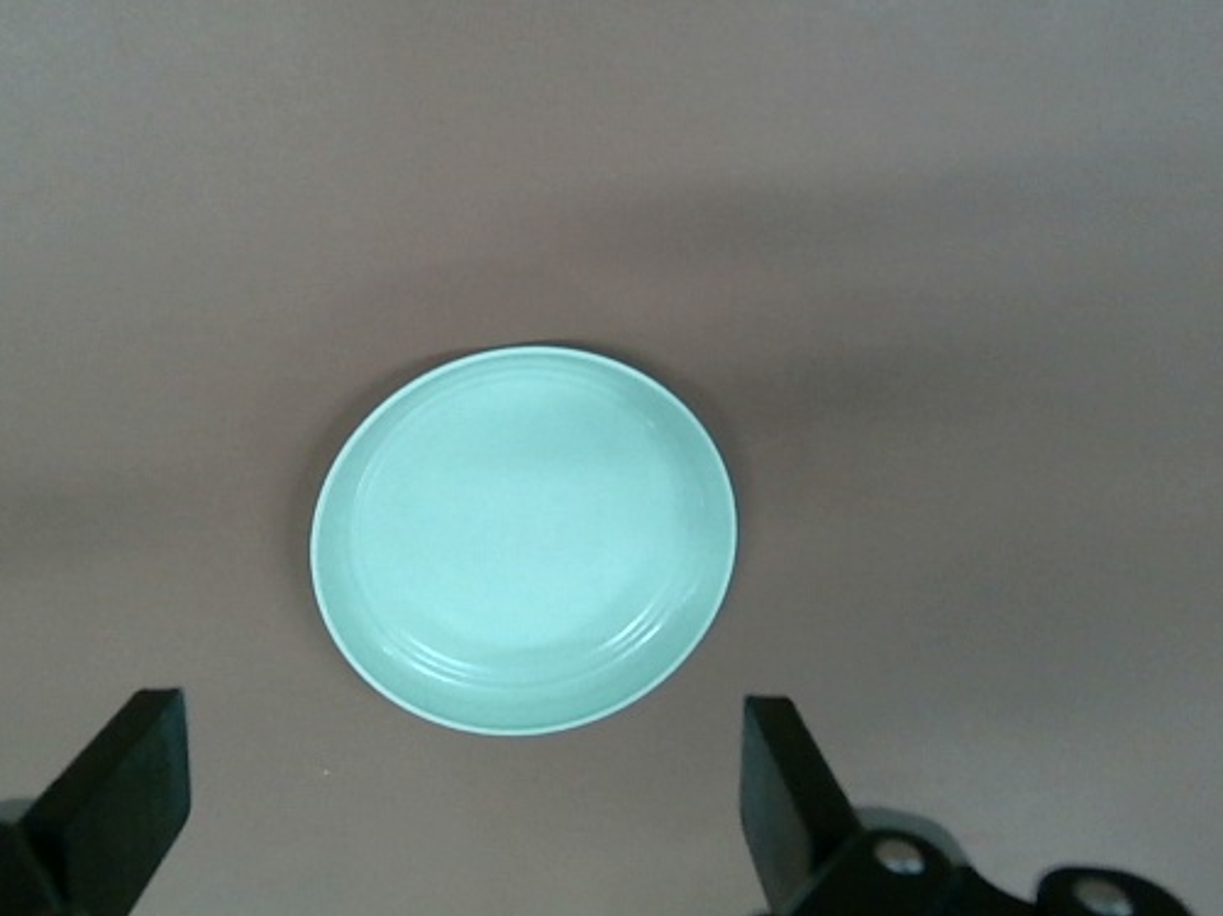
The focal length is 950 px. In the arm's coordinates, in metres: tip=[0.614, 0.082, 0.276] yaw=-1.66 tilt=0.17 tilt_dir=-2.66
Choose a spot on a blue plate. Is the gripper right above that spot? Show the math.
Blue plate: at (526, 516)
Spot straight below the gripper: (448, 361)
Gap right in the picture ≈ 0.035 m
Gap up in the picture ≈ -0.085 m
Picture right, in the arm's axes = (cos(yaw), sin(yaw)) = (cos(-1.66), sin(-1.66)) = (-0.089, -0.996)
Picture up, in the arm's axes = (-sin(yaw), cos(yaw)) = (0.996, -0.089)
Move = gap right * picture right + gap up * picture up = 0.035 * (-0.089, -0.996) + (-0.085) * (0.996, -0.089) = (-0.088, -0.027) m
Goal = tip + move = (0.614, 0.082) + (-0.088, -0.027) = (0.526, 0.055) m
Length of the move = sqrt((-0.088)^2 + (-0.027)^2) = 0.092 m
Lined up (within 0.02 m)? 0.092 >= 0.02, so no
